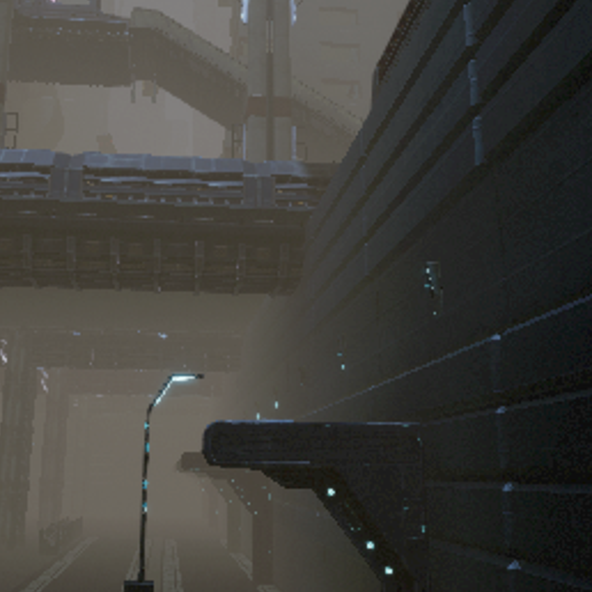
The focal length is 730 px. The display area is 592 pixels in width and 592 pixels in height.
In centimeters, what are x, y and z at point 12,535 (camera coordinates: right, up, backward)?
(-1535, -1286, -3849)

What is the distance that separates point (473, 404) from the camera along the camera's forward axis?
1066 centimetres

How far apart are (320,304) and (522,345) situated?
39.7ft

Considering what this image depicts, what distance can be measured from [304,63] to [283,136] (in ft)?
66.4

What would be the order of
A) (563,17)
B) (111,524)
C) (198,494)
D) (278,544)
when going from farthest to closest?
(198,494) > (111,524) > (278,544) > (563,17)

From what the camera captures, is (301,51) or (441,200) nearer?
(441,200)

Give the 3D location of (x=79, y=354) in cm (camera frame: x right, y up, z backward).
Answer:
(-1256, -331, -4117)

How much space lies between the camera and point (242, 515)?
4220 centimetres

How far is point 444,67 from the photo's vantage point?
11.9 metres

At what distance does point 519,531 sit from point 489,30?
6.66 m

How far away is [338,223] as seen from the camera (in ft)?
62.4

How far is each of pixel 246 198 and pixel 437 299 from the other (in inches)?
455

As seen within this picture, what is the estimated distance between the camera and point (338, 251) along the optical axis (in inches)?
745

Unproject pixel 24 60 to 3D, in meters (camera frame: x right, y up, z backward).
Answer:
(-15.19, 13.10, -39.27)

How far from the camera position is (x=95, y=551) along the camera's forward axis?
128 ft

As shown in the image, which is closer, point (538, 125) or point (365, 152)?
point (538, 125)

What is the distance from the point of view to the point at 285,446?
471 inches

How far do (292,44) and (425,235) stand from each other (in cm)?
4444

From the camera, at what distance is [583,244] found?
8262 millimetres

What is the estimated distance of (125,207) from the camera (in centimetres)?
2215

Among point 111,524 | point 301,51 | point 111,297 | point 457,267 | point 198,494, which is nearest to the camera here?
point 457,267

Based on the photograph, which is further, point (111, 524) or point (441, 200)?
point (111, 524)

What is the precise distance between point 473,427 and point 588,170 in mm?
3938
